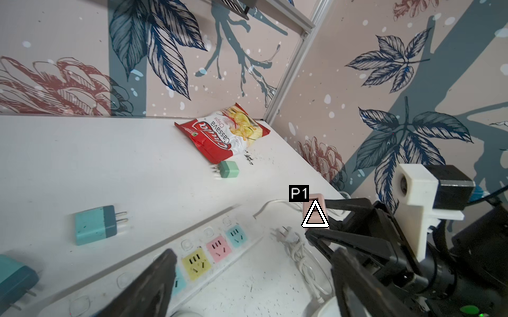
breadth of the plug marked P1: 2.7 centimeters
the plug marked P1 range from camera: 20.5 centimeters
